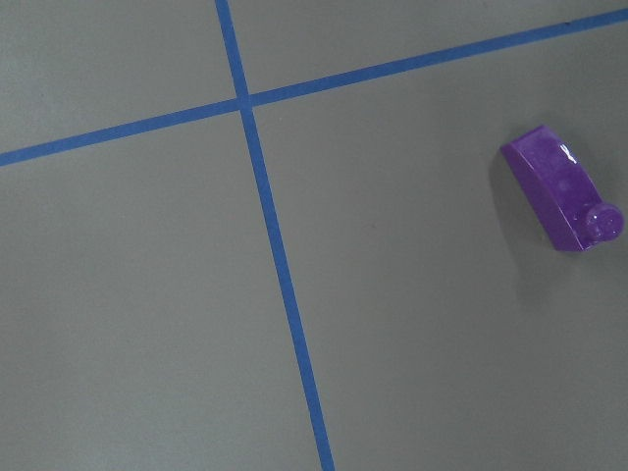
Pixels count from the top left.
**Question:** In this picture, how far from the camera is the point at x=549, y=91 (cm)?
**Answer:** 36.7 centimeters.

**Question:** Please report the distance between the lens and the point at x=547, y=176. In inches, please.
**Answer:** 13.2 inches.

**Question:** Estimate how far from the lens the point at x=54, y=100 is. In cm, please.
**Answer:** 36.8 centimeters.

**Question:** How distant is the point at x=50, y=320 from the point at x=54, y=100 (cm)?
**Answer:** 17.8 centimeters.

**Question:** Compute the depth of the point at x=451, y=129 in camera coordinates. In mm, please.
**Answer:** 367 millimeters.

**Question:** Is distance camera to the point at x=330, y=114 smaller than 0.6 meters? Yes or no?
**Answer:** Yes.

